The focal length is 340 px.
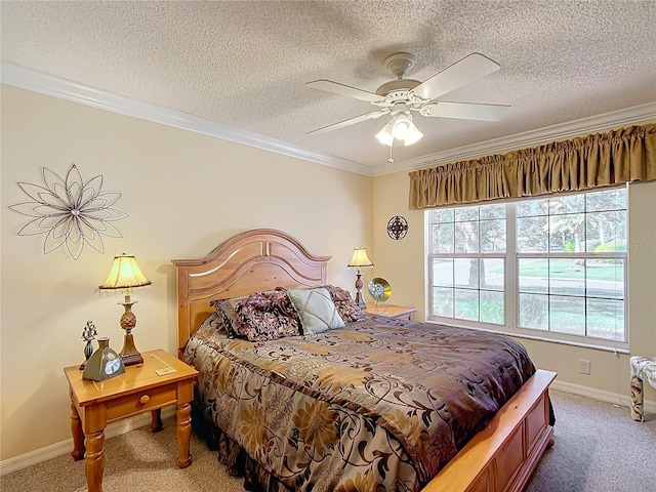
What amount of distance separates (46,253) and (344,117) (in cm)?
241

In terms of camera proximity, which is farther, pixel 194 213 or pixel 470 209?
pixel 470 209

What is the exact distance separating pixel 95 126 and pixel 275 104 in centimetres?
131

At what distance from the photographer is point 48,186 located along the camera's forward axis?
228cm

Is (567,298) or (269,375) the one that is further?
(567,298)

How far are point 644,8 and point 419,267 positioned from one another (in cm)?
303

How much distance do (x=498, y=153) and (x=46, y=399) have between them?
14.5 feet

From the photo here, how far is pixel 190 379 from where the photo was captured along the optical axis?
2.15 m

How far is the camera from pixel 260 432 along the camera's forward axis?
1.89 meters

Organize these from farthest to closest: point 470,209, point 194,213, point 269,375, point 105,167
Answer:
point 470,209
point 194,213
point 105,167
point 269,375

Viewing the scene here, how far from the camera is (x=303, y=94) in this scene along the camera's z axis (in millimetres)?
2547

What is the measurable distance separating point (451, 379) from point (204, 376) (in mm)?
1661

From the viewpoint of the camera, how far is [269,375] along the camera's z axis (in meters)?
1.95

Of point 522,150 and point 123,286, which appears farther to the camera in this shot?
point 522,150

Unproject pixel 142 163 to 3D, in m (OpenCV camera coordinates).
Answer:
(-1.46, -0.65, 2.71)

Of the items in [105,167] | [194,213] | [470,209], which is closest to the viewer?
[105,167]

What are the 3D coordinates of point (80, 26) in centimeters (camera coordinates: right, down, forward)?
(-127, -113, 177)

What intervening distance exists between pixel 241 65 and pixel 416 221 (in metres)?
2.88

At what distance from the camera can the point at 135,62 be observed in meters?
2.09

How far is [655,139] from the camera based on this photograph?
277 centimetres

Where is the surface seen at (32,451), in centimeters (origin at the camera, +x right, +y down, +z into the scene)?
(-189, 131, 220)

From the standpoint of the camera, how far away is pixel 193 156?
3.00 m

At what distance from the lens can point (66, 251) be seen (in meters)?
2.34
